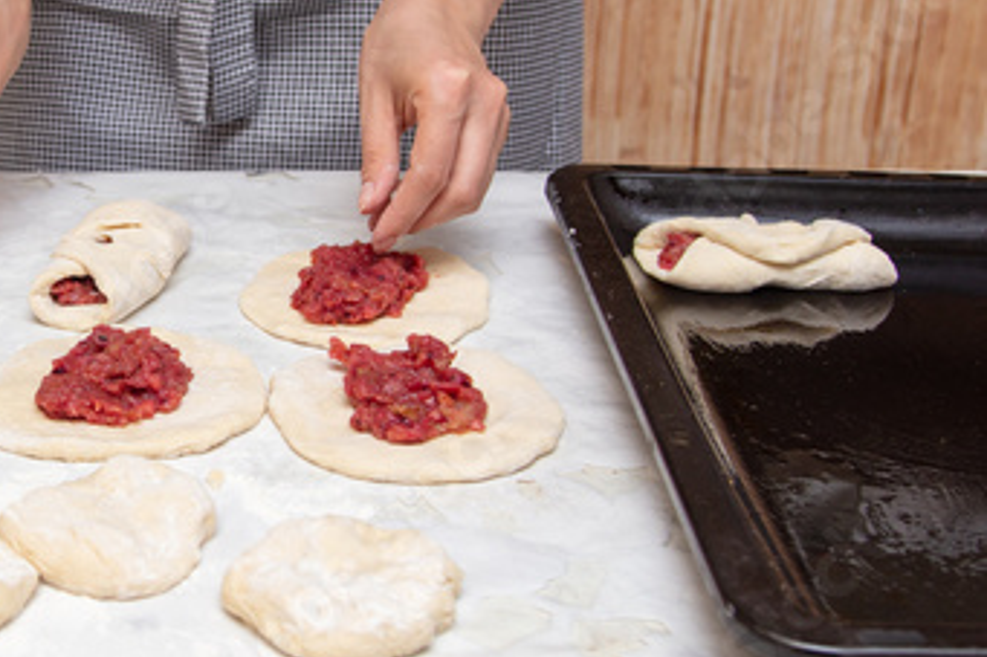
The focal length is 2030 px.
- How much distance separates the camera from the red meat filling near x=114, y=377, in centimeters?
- 92.4 centimeters
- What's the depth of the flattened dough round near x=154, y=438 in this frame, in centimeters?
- 89.8 centimeters
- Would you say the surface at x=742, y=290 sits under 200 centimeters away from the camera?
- Yep
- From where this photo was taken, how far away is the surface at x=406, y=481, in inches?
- 34.4 inches
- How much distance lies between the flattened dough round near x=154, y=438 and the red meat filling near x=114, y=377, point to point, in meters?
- 0.041 meters
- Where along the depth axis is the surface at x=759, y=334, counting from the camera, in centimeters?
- 98.3 centimeters
